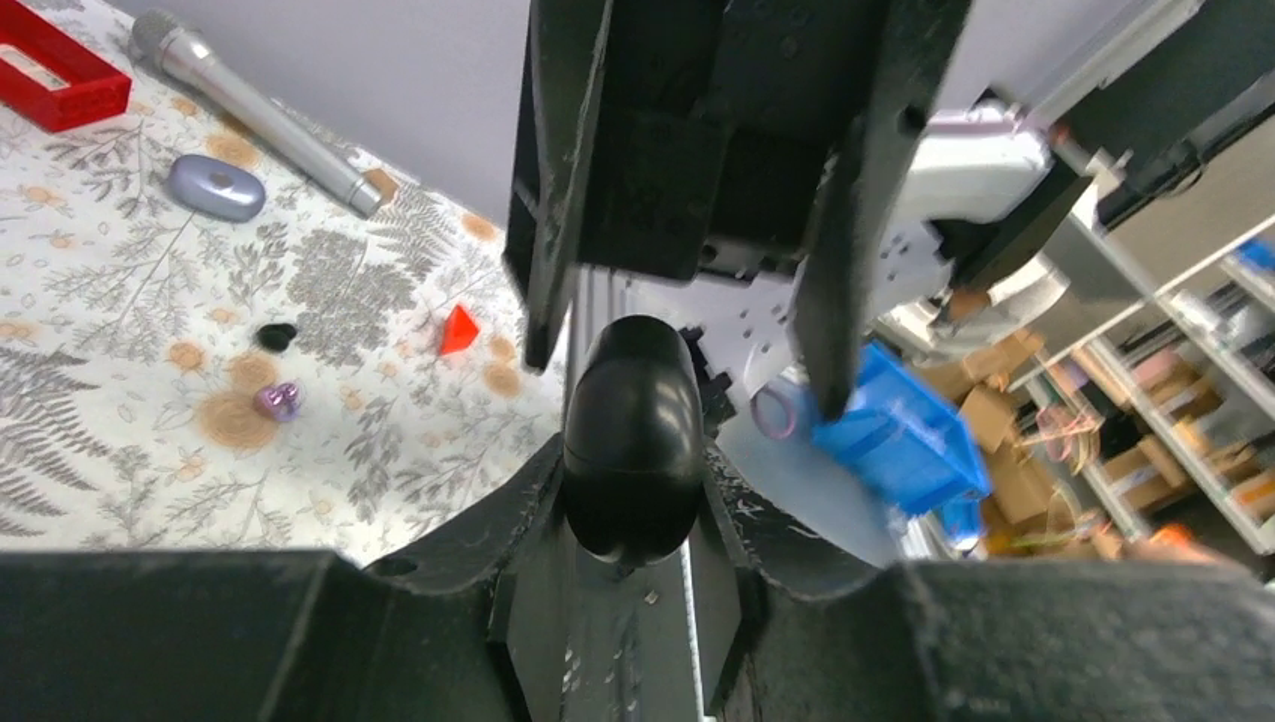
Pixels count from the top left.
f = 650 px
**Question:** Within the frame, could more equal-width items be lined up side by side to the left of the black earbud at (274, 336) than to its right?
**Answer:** No.

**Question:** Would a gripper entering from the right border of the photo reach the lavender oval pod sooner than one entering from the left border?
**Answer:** No.

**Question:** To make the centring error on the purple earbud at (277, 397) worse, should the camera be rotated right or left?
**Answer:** Right.

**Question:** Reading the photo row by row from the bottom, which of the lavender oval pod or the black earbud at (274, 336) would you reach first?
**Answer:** The black earbud.

